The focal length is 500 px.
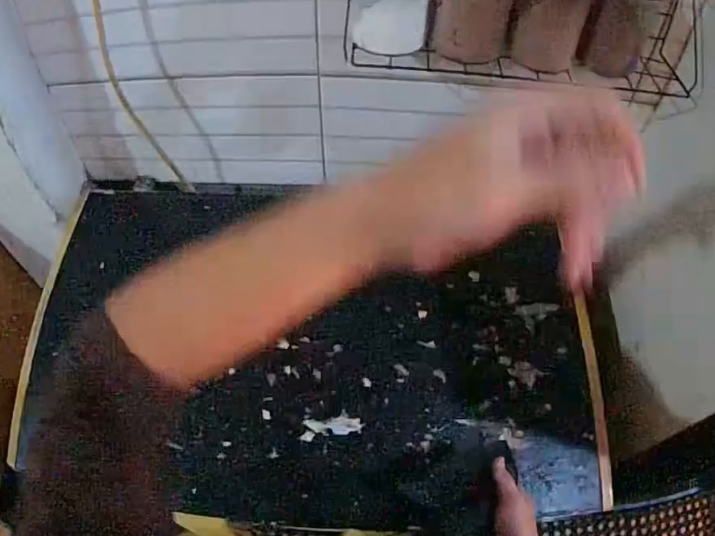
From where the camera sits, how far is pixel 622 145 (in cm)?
18.5

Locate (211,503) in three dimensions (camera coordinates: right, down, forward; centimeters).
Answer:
(-20.3, 32.6, 60.6)

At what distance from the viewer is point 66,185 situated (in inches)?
34.23

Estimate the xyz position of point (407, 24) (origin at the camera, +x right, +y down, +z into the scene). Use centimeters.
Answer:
(5.5, -27.9, 52.0)

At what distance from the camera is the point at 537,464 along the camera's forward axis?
0.628 meters

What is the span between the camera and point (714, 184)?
0.548 m

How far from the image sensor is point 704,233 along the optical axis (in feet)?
1.901

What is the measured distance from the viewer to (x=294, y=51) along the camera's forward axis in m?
0.673

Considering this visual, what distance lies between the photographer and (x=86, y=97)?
0.749 metres

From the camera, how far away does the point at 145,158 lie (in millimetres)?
868

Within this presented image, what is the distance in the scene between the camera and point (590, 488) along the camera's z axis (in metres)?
0.607
